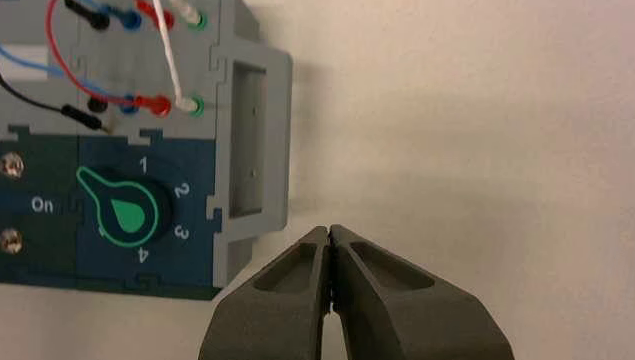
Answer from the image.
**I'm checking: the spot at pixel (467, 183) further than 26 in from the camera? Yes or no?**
No.

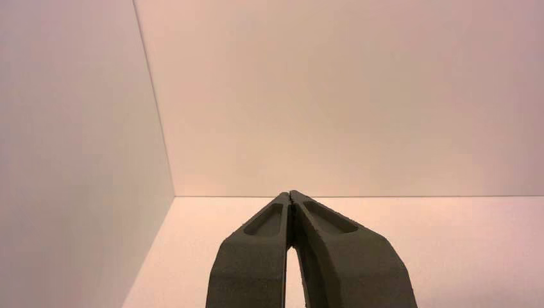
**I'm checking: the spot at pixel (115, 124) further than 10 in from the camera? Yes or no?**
Yes.

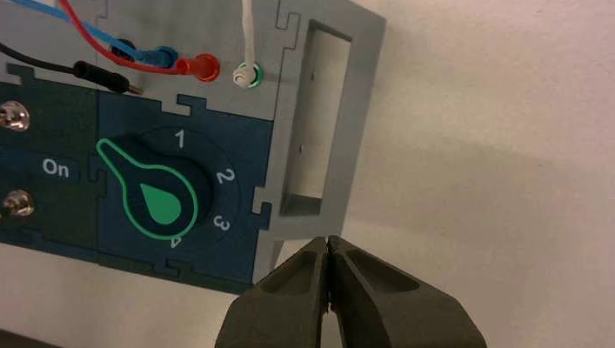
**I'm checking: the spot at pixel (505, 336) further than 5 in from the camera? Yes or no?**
Yes.

